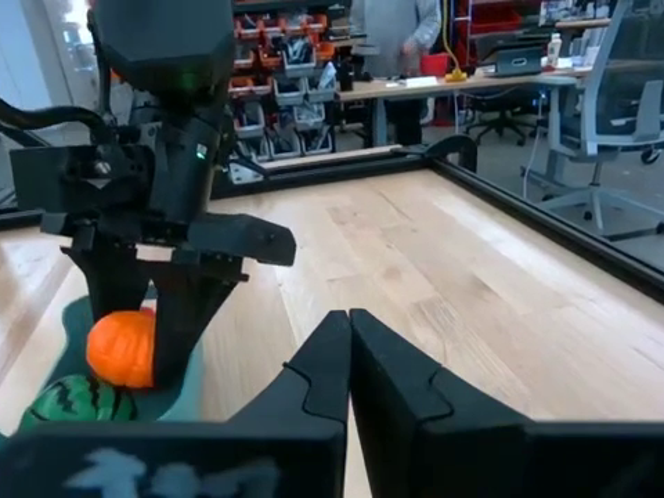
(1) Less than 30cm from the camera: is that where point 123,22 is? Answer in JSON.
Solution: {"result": true}
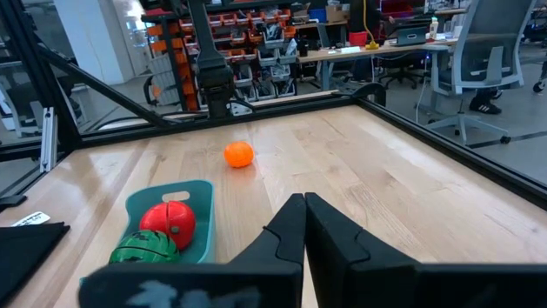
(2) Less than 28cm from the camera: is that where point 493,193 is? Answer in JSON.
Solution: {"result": false}
